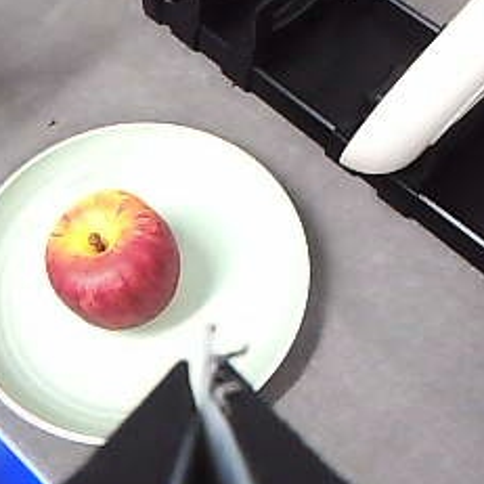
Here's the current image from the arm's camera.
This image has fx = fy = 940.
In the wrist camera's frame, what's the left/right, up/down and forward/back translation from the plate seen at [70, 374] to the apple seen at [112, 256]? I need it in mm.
right 26 mm, up 66 mm, back 28 mm

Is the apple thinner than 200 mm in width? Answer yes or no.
yes

